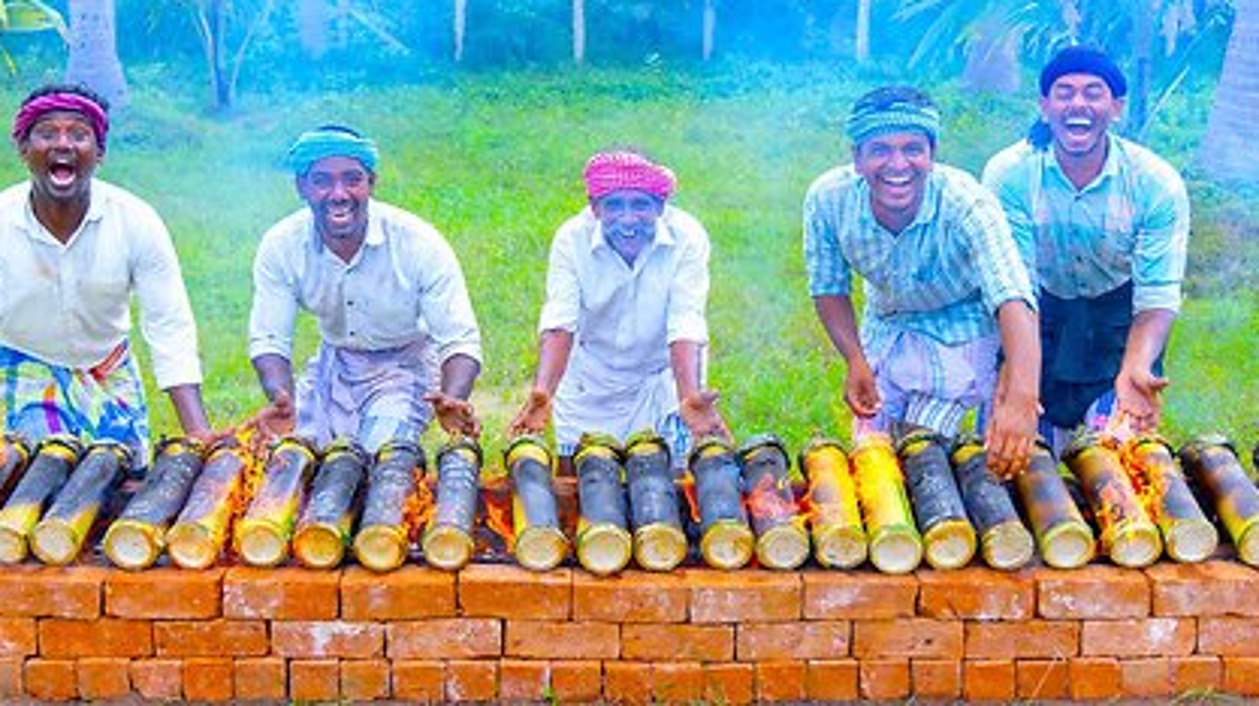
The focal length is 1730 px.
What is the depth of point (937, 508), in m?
4.305
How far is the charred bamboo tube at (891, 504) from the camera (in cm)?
433.0
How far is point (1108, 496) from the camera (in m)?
4.369
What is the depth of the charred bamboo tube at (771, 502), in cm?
437.7
